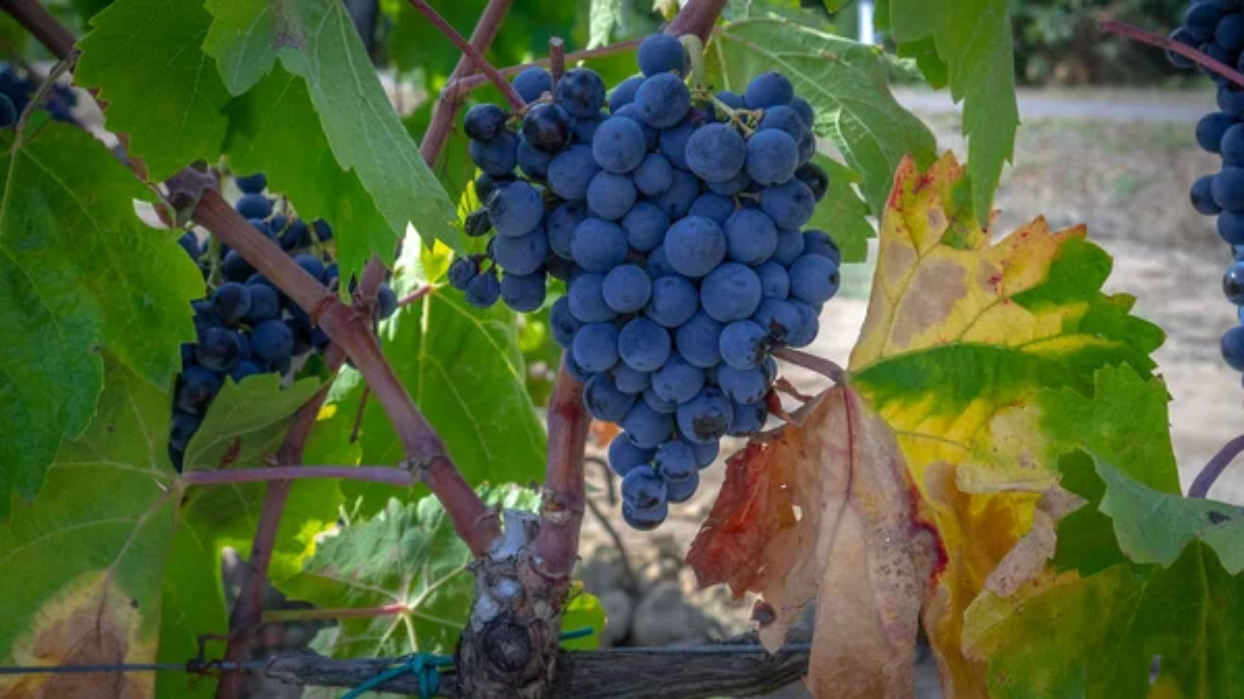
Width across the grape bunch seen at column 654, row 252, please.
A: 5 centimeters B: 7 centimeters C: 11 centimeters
C
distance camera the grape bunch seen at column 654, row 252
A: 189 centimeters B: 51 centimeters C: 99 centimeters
B
